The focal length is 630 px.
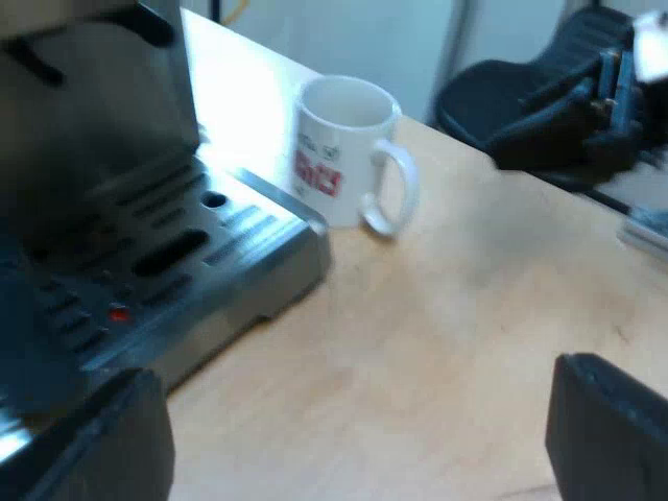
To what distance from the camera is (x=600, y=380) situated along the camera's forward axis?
102mm

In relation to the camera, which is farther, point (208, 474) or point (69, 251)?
point (69, 251)

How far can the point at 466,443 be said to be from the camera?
1.276ft

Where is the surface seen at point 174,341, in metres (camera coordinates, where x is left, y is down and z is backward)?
(0.092, 0.042, -0.350)

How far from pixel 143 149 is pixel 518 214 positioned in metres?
0.328

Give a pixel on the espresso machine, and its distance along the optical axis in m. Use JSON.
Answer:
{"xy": [157, 240], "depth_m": 0.397}

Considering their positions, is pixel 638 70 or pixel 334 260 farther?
pixel 334 260

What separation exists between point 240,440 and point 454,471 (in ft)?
0.414

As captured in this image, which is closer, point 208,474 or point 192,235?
point 208,474

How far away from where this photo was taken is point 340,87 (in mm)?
517

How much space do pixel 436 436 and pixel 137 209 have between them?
0.786 feet

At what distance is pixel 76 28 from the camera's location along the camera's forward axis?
13.69 inches

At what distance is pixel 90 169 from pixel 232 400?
17.2cm

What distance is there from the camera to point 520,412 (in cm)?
41.2

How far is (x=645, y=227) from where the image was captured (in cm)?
55.4

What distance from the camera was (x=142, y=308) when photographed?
13.95 inches

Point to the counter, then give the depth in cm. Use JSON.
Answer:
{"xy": [448, 334], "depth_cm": 45.3}

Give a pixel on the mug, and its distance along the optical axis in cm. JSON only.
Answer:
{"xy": [339, 146], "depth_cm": 46.5}

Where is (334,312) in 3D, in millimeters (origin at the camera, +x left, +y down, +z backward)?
(6, 33, -451)

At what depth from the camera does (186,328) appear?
1.169 ft
